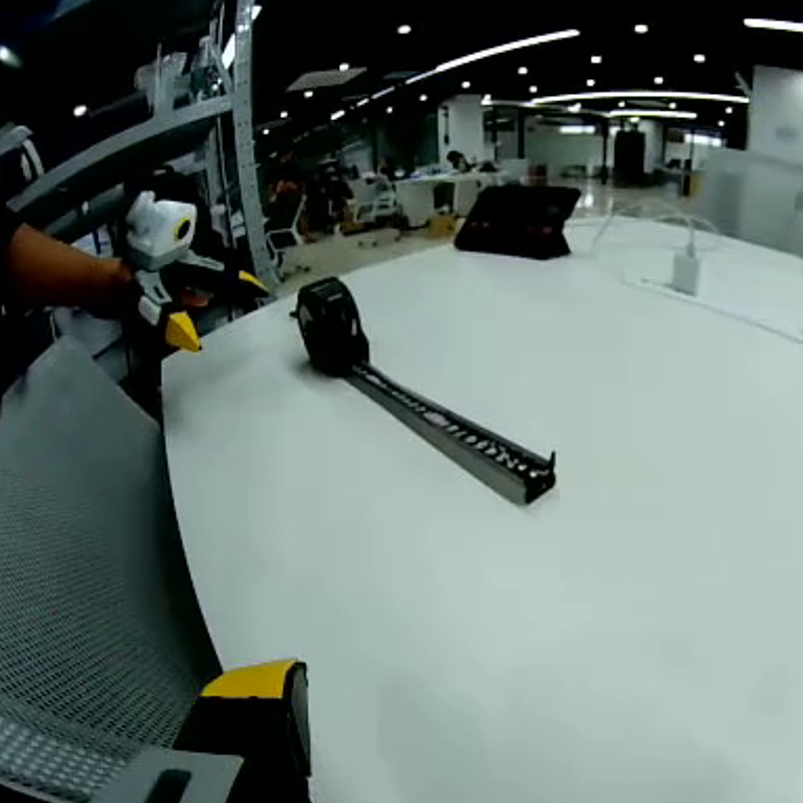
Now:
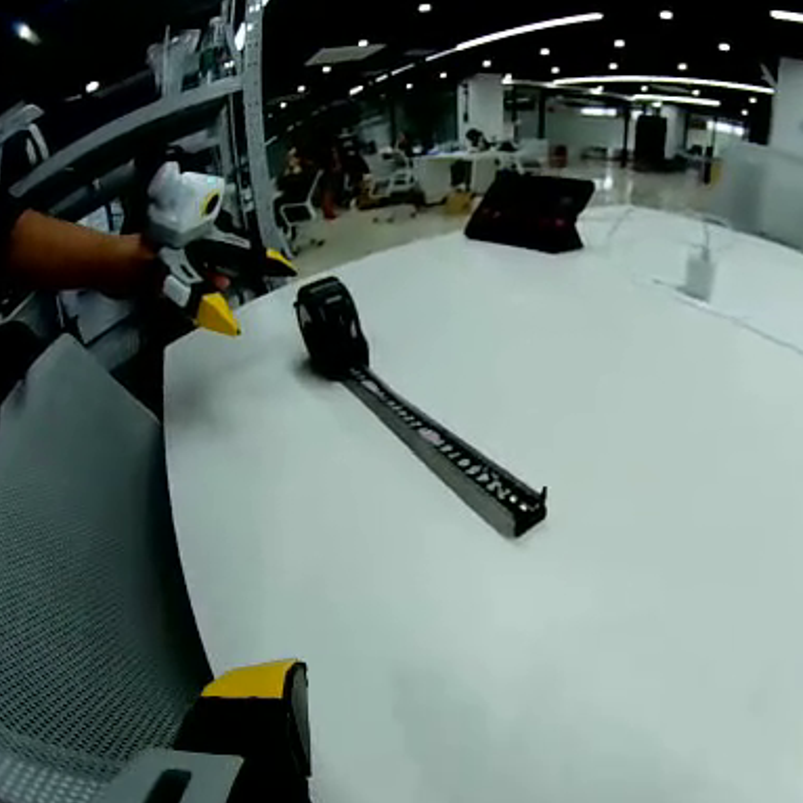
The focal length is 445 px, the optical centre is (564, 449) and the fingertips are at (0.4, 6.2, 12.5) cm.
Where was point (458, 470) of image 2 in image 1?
[465, 447]
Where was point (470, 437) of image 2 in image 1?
[475, 419]
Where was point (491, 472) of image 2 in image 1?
[499, 446]
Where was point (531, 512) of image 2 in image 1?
[541, 479]
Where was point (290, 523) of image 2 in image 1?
[295, 507]
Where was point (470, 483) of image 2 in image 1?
[479, 457]
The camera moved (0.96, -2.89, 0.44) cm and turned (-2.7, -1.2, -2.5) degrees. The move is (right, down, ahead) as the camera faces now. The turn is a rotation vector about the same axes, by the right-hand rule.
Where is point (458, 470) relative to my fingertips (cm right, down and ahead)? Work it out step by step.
Match in image 1: (465, 447)
Lens distortion: small
Corrected for the turn = (465, 447) rotated by (2.7, 1.2, 2.5) degrees = (475, 422)
Disparity in y = 422 - 470 = -48 px
Pixels from centre = 422 - 449 = -27 px
Depth = (focal length × move down - pixels from centre × move ahead) / disparity = (445 × (-2.89) - (-27) × 0.44) / (-48) = (-1286.05 - (-11.88)) / (-48) = -1274.17 / (-48) = 26.5 cm
Right of the camera = (x - centre x) × depth / focal length = (458 - 564) × 26.5 / 445 = -6.3 cm
Down from the camera = (y - centre y) × depth / focal length = (470 - 449) × 26.5 / 445 = 1.3 cm
Offset = (right, down, depth) - fingertips = (-6.3, 1.3, 26.5) - (0.4, 6.2, 12.5) = (-6.7, -4.9, 14.0) cm
Would closing now pinch that exact spot? no
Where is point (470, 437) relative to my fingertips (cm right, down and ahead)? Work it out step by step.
Match in image 1: (475, 419)
Lens distortion: small
Corrected for the turn = (475, 419) rotated by (2.7, 1.2, 2.5) degrees = (486, 394)
Disparity in y = 394 - 437 = -43 px
Pixels from centre = 394 - 449 = -55 px
Depth = (focal length × move down - pixels from centre × move ahead) / disparity = (445 × (-2.89) - (-55) × 0.44) / (-43) = (-1286.05 - (-24.2)) / (-43) = -1261.85 / (-43) = 29.3 cm
Right of the camera = (x - centre x) × depth / focal length = (470 - 564) × 29.3 / 445 = -6.2 cm
Down from the camera = (y - centre y) × depth / focal length = (437 - 449) × 29.3 / 445 = -0.8 cm
Offset = (right, down, depth) - fingertips = (-6.2, -0.8, 29.3) - (0.4, 6.2, 12.5) = (-6.6, -7.0, 16.8) cm
Would closing now pinch that exact spot? no
